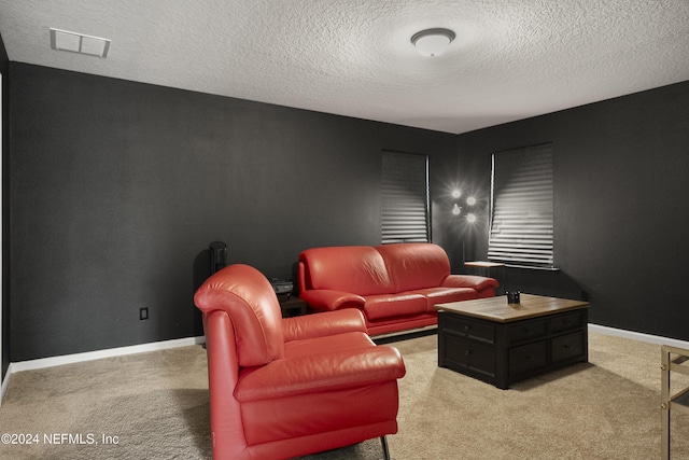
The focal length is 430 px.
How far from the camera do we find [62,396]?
3068 millimetres

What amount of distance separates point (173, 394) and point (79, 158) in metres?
2.36

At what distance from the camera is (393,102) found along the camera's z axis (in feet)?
16.5

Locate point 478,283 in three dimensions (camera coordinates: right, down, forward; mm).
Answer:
(1511, 607, 4840)

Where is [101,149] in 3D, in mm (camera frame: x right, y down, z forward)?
(-2277, -757, 4027)

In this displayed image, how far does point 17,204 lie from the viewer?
368cm

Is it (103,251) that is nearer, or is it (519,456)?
(519,456)

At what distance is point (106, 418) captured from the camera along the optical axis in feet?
8.88

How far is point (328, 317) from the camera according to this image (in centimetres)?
295

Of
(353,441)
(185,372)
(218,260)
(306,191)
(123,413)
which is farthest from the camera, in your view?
(306,191)

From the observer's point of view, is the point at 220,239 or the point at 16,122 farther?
the point at 220,239

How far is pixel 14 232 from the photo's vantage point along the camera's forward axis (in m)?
3.66

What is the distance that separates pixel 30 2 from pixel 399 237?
4.61 meters

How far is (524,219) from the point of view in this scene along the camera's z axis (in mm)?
5730

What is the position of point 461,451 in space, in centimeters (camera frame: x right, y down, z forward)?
(61, 116, 224)

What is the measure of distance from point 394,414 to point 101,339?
3.16 m

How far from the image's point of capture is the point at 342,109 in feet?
17.3

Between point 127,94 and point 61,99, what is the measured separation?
0.55 metres

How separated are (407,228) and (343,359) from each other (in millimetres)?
4337

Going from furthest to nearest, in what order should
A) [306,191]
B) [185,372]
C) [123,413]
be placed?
[306,191] → [185,372] → [123,413]

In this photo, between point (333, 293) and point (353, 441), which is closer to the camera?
point (353, 441)

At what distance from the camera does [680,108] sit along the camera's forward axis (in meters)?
4.28

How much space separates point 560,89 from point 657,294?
236 cm
